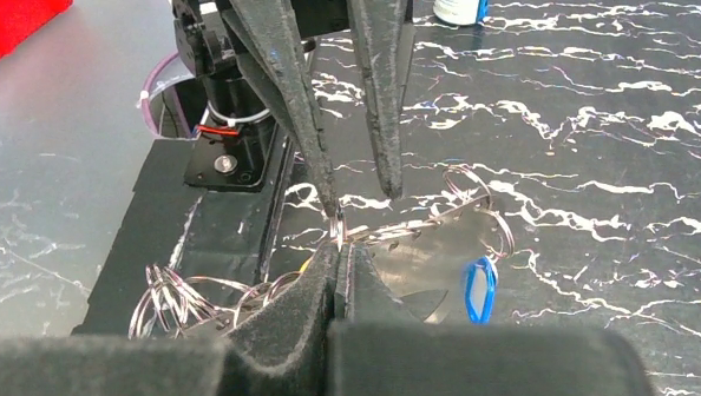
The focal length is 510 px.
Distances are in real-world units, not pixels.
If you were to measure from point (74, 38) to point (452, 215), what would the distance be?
1.591 ft

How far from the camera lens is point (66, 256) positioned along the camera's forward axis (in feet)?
1.342

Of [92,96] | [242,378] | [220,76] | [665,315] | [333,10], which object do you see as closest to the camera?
[242,378]

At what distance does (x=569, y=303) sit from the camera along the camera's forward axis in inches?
14.44

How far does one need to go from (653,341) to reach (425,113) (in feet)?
0.895

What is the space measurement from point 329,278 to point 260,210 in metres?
0.331

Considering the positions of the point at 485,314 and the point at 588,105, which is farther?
the point at 588,105

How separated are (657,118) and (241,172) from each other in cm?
39.8

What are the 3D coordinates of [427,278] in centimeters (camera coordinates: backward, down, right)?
(-38.4, 6.1, 5.8)

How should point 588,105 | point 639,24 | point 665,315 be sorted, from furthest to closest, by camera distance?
1. point 639,24
2. point 588,105
3. point 665,315

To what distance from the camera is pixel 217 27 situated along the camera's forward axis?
376 millimetres

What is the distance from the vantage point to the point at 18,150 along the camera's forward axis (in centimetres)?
48.8

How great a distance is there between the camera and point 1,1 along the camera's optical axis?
55.5cm

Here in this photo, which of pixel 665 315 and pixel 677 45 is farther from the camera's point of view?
pixel 677 45

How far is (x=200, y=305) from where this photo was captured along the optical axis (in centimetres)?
37.7

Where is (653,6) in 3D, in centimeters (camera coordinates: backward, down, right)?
(-60.1, -23.3, 36.8)

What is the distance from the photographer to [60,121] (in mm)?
509

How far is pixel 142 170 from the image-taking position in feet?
1.520

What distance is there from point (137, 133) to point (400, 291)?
29.8 cm

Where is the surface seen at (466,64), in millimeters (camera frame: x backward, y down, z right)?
(-544, -144, 125)

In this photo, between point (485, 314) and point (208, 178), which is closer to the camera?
point (485, 314)

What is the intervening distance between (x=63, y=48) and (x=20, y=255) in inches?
11.17

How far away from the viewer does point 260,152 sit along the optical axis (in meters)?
0.465
